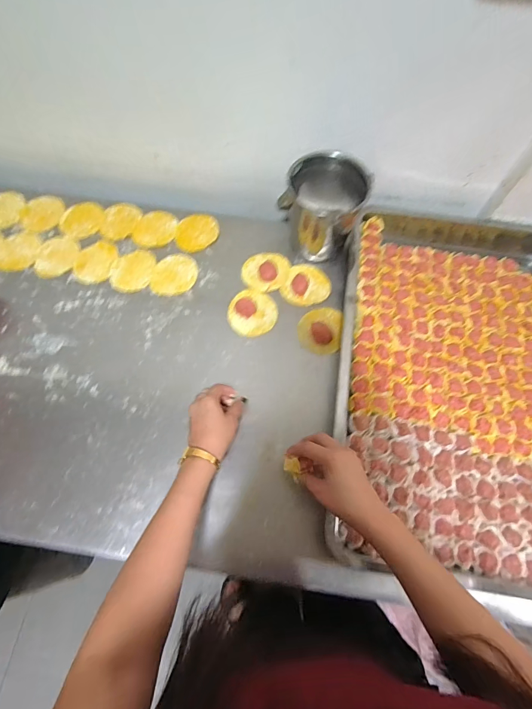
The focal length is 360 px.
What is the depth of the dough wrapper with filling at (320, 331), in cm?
61.8
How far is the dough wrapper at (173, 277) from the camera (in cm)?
65.3
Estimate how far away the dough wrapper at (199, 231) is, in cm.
69.2
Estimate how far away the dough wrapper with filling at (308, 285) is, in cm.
64.9
